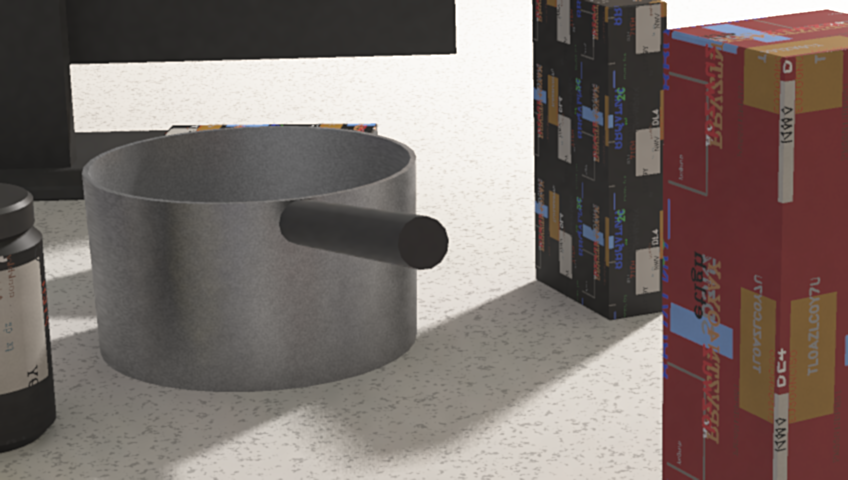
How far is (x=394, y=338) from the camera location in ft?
3.429

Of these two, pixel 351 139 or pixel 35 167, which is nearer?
pixel 351 139

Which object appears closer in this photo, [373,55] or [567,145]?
[567,145]

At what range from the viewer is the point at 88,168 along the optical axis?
1.059 m

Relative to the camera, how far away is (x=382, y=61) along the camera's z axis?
1.835 meters

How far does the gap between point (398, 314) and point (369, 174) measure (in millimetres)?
107

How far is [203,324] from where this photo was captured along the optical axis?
3.286 ft

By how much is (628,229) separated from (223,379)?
233mm

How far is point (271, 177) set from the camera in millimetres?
1149

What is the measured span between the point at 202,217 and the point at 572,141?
228 mm

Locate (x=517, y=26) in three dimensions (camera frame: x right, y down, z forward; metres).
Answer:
(0.089, -0.204, 1.990)

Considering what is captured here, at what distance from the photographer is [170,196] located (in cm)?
113.3

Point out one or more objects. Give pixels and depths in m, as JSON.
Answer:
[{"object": "pot", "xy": [256, 259], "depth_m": 0.990}]

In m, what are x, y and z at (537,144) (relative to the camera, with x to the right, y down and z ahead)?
(0.063, -0.053, 1.152)

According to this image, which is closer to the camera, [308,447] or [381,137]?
[308,447]

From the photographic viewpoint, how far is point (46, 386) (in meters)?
0.948

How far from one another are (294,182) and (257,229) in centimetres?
16.4

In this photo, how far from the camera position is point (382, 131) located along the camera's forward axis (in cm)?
156.1
